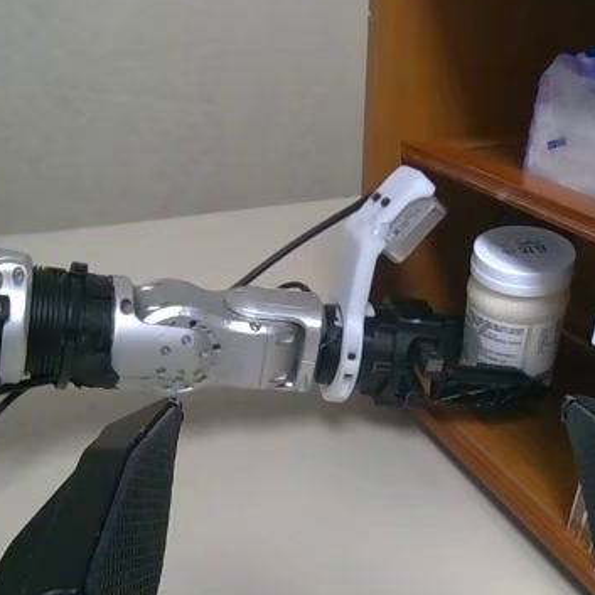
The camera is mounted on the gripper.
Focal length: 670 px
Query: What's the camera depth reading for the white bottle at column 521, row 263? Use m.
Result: 0.341
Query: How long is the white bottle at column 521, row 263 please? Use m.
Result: 0.079
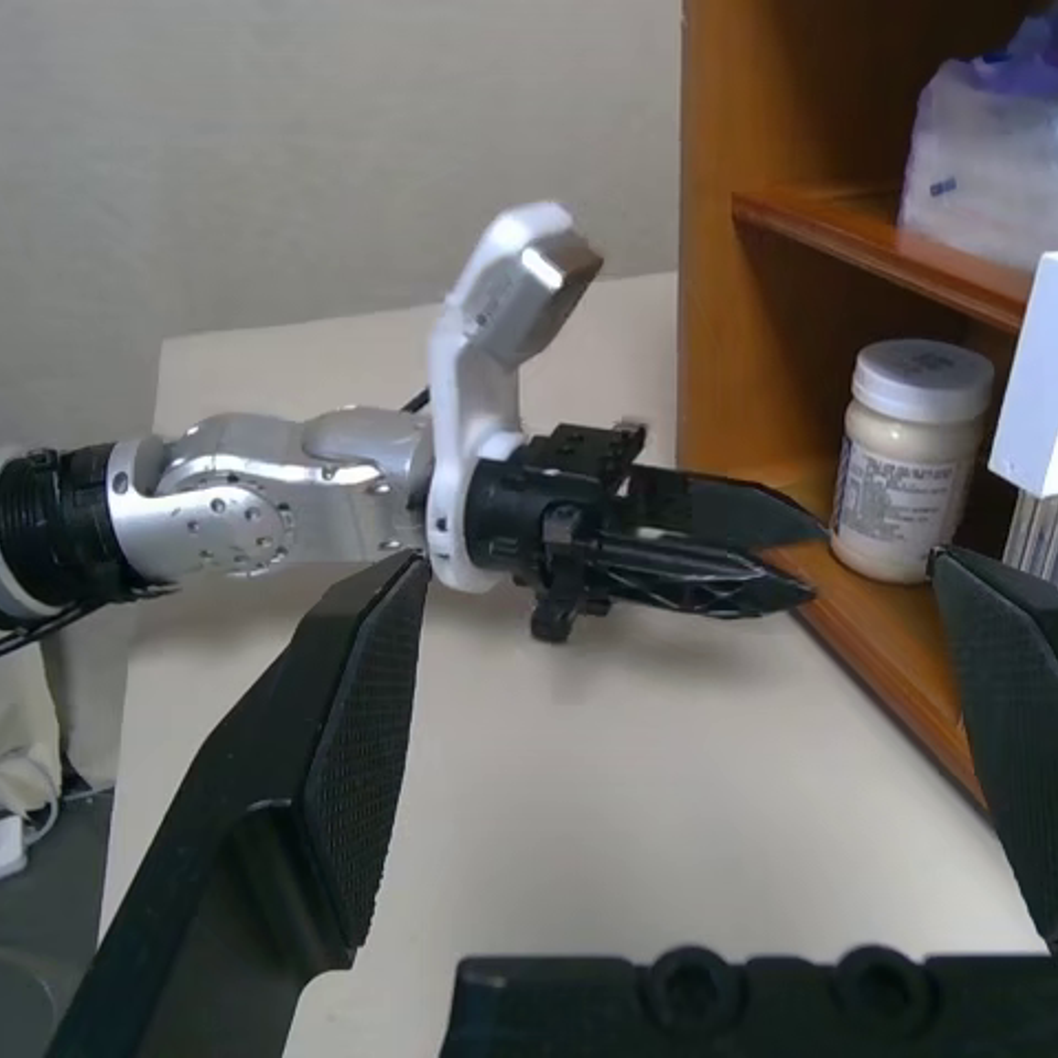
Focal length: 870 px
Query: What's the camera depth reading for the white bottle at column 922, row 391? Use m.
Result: 0.315
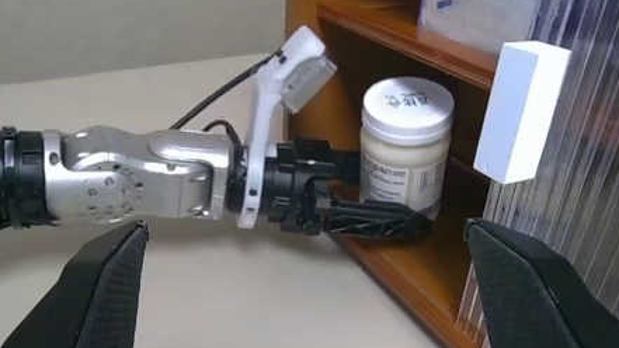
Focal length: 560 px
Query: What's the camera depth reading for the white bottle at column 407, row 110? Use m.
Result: 0.341
